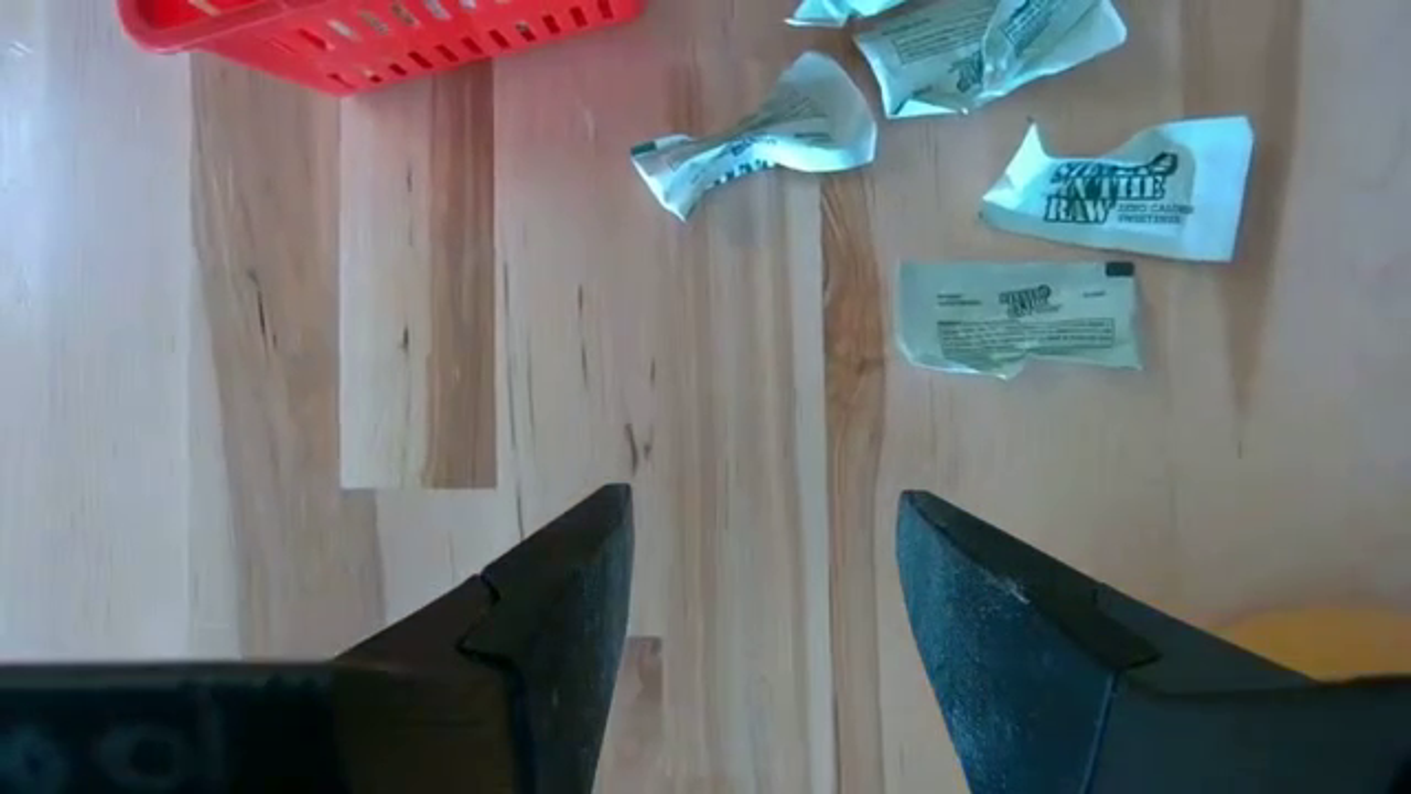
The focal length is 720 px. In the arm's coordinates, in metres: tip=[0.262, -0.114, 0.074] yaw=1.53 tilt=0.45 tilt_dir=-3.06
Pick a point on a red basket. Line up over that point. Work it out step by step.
Red basket: pixel (340, 45)
Spot straight below the gripper: (768, 507)
Gap right in the picture ≈ -0.096 m
Gap up in the picture ≈ 0.105 m
Picture right, in the arm's axes = (cos(yaw), sin(yaw)) = (cos(1.53), sin(1.53)) = (0.041, 0.999)
Picture up, in the arm's axes = (-sin(yaw), cos(yaw)) = (-0.999, 0.041)
Move = gap right × picture right + gap up × picture up = -0.096 × (0.041, 0.999) + 0.105 × (-0.999, 0.041) = (-0.109, -0.092) m
Goal = tip + move = (0.262, -0.114) + (-0.109, -0.092) = (0.153, -0.206) m
Length of the move = √((-0.109)² + (-0.092)²) = 0.143 m
Already lined up (within 0.02 m)? 0.143 ≥ 0.02, so no
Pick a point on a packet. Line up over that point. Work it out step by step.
Packet: pixel (1149, 199)
Spot straight below the gripper: (768, 507)
Gap right in the picture ≈ 0.097 m
Gap up in the picture ≈ 0.077 m
Picture right, in the arm's axes = (cos(yaw), sin(yaw)) = (cos(1.53), sin(1.53)) = (0.041, 0.999)
Picture up, in the arm's axes = (-sin(yaw), cos(yaw)) = (-0.999, 0.041)
Move = gap right × picture right + gap up × picture up = 0.097 × (0.041, 0.999) + 0.077 × (-0.999, 0.041) = (-0.073, 0.100) m
Goal = tip + move = (0.262, -0.114) + (-0.073, 0.100) = (0.189, -0.014) m
Length of the move = √((-0.073)² + 0.100²) = 0.124 m
Already lined up (within 0.02 m)? 0.124 ≥ 0.02, so no
